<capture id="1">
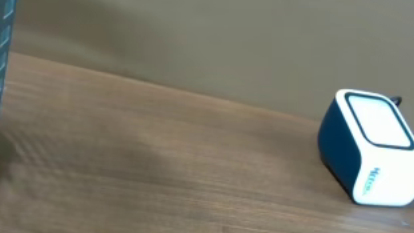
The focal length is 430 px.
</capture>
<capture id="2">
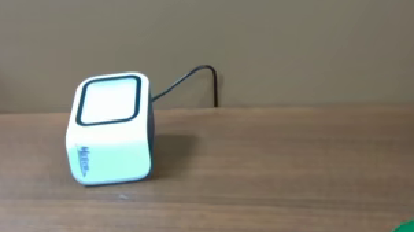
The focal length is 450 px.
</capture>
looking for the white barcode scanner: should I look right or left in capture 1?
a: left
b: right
b
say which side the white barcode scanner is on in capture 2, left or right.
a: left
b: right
a
